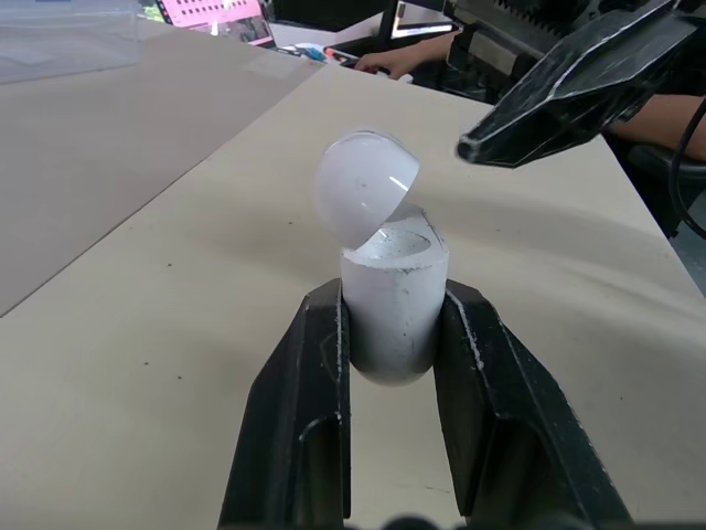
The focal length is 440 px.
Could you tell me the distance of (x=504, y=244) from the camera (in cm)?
30.5

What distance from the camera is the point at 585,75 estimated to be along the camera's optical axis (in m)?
0.088

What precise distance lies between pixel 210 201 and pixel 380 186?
23.6cm

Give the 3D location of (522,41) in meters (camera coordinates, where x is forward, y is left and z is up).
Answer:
(0.123, -0.048, 0.065)

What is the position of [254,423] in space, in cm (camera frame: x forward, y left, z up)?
(6.2, 1.5, -2.2)

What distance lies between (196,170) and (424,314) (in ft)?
0.918

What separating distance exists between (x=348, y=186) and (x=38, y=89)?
1.446 ft

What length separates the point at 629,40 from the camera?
0.092 metres

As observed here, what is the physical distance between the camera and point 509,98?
9.0 centimetres

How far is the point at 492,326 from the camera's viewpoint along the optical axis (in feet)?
0.240

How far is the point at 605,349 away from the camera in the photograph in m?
0.236

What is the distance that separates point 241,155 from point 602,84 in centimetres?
29.7

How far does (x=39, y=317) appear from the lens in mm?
191

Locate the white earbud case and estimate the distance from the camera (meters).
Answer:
[391, 298], 0.075 meters

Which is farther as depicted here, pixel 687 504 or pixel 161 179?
pixel 161 179

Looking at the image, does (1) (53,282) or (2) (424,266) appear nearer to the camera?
(2) (424,266)

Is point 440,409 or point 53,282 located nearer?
point 440,409

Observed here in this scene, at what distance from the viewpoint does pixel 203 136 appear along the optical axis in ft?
1.177
